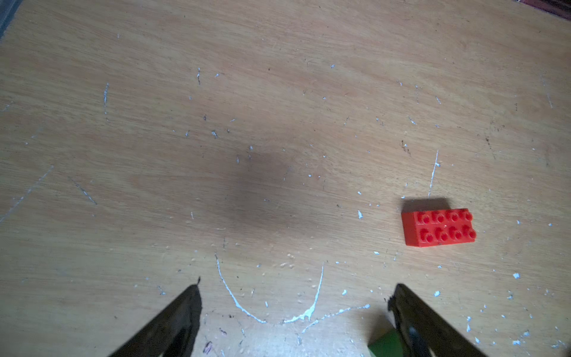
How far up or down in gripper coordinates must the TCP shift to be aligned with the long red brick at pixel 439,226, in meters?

0.039 down

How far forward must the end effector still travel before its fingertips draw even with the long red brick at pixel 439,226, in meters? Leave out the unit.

0.095

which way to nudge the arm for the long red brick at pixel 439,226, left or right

right

